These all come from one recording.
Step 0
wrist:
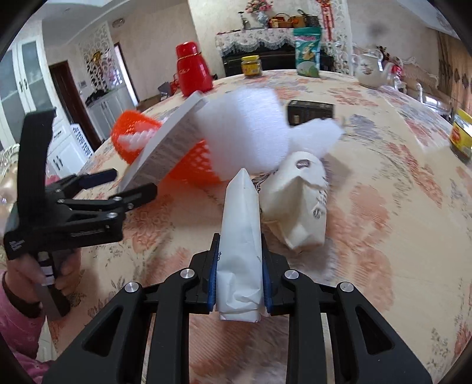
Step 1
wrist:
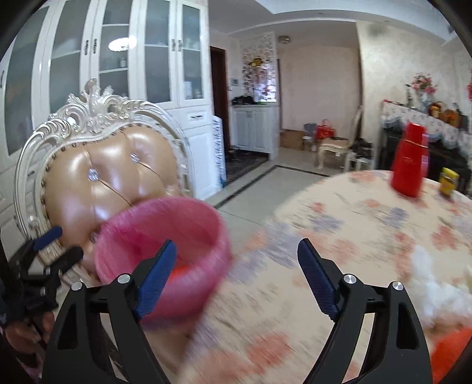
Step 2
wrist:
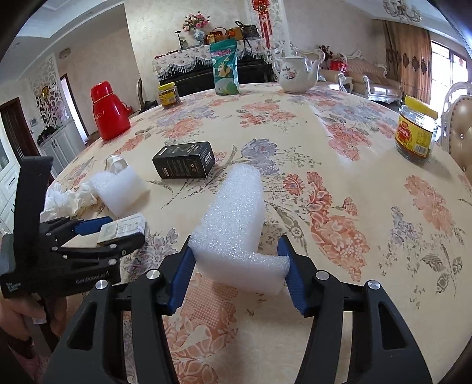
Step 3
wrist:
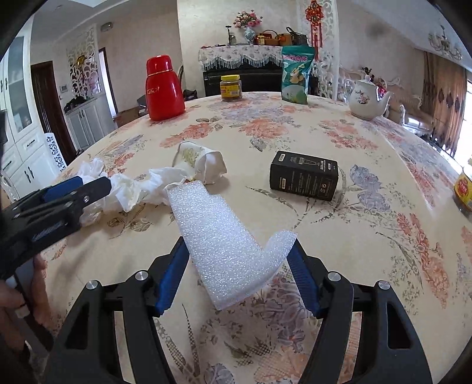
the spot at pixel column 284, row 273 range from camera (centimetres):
14.7
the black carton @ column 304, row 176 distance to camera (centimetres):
20.4
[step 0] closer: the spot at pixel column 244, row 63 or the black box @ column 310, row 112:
black box @ column 310, row 112
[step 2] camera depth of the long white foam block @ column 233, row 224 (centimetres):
11.0
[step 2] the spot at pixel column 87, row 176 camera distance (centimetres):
36.0
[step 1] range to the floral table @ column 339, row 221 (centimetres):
33.6
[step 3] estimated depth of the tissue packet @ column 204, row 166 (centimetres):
23.1
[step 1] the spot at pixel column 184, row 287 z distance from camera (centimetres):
19.2
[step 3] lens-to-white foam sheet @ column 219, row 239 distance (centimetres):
9.6
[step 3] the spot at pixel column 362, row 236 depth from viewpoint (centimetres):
16.4
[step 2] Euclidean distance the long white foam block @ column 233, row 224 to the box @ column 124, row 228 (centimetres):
14.9
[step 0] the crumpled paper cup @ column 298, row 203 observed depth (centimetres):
11.6
